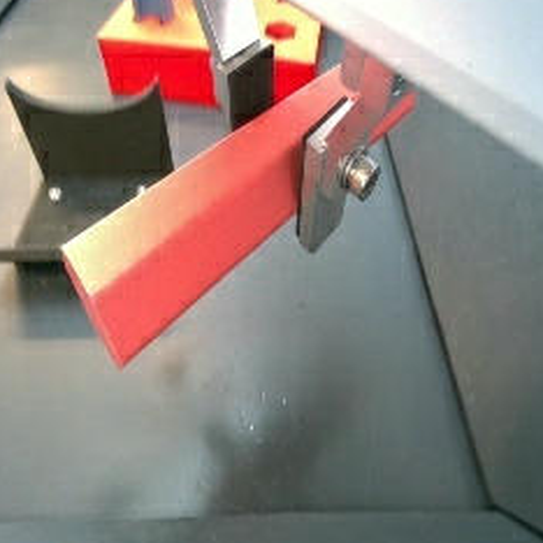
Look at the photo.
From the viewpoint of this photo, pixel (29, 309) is 26.3 cm away.
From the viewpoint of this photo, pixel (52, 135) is 30.0 cm away.
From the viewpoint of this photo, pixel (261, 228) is 11.8 cm away.
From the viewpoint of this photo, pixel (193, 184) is 10.5 cm away.
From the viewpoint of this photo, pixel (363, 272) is 28.5 cm away.
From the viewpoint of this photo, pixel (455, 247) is 26.2 cm away.
